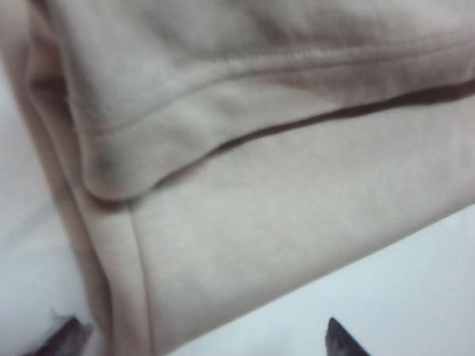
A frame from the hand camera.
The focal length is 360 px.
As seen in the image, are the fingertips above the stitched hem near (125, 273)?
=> No
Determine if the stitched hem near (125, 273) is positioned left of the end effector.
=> Yes
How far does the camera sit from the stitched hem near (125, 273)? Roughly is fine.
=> 11 centimeters
